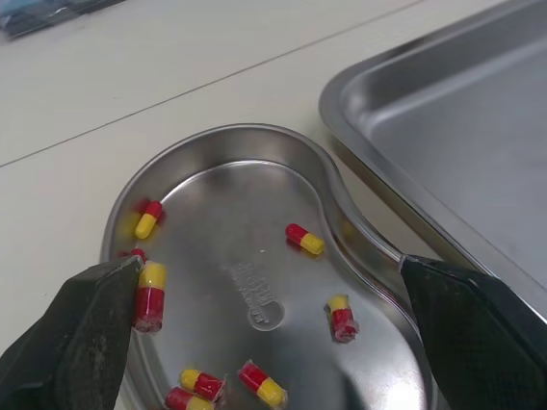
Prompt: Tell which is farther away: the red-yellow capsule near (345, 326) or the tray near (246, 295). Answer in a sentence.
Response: Comparing the tray near (246, 295) and the red-yellow capsule near (345, 326), the more distant object is the tray.

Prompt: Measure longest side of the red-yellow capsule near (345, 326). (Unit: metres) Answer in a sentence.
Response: The length of the red-yellow capsule near (345, 326) is about 0.017 metres.

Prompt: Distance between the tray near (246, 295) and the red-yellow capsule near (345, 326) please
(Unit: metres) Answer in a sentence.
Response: The distance separating the tray near (246, 295) and the red-yellow capsule near (345, 326) is roughly 0.041 metres.

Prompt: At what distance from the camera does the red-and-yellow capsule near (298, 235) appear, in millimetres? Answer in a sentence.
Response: The z-distance from the camera to the red-and-yellow capsule near (298, 235) is 166 millimetres.

